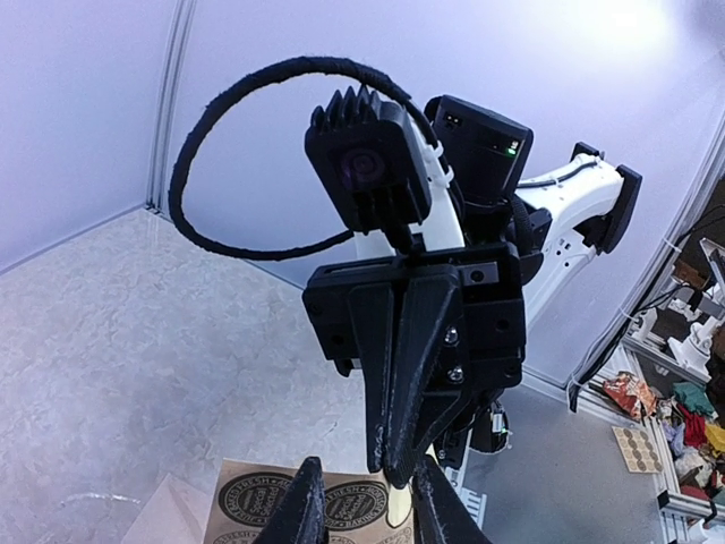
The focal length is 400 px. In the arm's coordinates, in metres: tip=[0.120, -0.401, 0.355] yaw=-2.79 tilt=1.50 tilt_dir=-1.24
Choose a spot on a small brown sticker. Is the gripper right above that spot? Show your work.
Small brown sticker: at (250, 498)
Where the gripper would land: (340, 514)
Offset right in the image ~ -0.028 m
Offset up in the image ~ 0.006 m
Image right, in the arm's axes = (cos(yaw), sin(yaw)) = (cos(-2.79), sin(-2.79)) = (-0.939, -0.344)
Image up, in the arm's axes = (-sin(yaw), cos(yaw)) = (0.344, -0.939)
Move = offset right * image right + offset up * image up = -0.028 * (-0.939, -0.344) + 0.006 * (0.344, -0.939) = (0.028, 0.004) m
New position = tip + move = (0.120, -0.401) + (0.028, 0.004) = (0.148, -0.397) m
Distance to move = sqrt(0.028**2 + 0.004**2) = 0.028 m
Lined up (within 0.02 m)? 0.028 >= 0.02, so no
